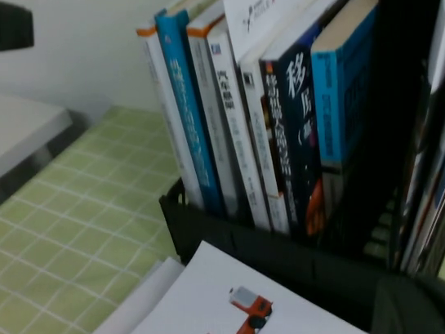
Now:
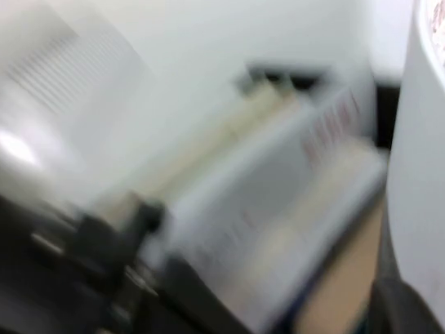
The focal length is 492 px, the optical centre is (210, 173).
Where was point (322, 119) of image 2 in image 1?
out of view
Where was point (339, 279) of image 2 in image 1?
[330, 28]
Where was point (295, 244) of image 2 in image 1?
[301, 12]
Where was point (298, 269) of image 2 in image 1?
[305, 22]
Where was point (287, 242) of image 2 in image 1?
[295, 12]
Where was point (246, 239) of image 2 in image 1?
[272, 4]
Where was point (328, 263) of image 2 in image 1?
[323, 21]
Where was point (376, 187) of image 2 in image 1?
out of view
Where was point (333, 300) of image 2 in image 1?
[328, 36]
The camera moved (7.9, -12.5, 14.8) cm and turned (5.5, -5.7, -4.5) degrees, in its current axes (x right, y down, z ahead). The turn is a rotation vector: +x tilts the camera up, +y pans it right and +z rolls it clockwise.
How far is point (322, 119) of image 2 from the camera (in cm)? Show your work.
Same point in image 1: out of view, so can't triangulate
Estimated depth ≈ 29.9 cm
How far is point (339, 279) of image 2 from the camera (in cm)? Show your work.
Same point in image 1: (330, 28)
Lens distortion: small
Corrected for the turn = (330, 28) rotated by (-5.5, 5.7, 4.5) degrees = (389, 86)
Shift in y = 86 − 279 = -193 px
Pixels from centre = 86 − 173 = -87 px
Depth = (focal length × move down − pixels from centre × move ahead) ÷ shift = (492 × (-12.5) − (-87) × 14.8) ÷ (-193) = (-6150 − (-1287.6)) ÷ (-193) = -4862.4 ÷ (-193) = 25.2 cm
